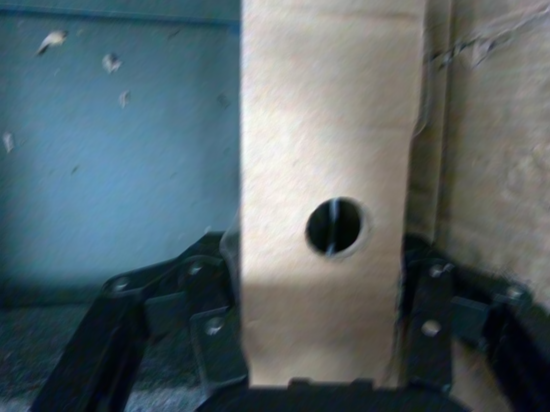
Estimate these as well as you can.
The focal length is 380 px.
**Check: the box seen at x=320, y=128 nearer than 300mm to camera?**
yep

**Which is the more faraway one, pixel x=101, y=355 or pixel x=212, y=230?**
pixel x=212, y=230

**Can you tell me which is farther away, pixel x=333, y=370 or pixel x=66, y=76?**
Pixel x=66, y=76 sits farther back.

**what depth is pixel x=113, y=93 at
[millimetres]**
It's 220mm away.

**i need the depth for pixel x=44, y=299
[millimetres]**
Somewhere near 249mm.

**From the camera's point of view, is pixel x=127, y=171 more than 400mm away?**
nope

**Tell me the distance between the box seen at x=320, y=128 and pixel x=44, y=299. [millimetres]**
About 232mm, straight-line.

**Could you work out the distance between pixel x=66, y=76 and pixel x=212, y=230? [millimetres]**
About 121mm, straight-line.

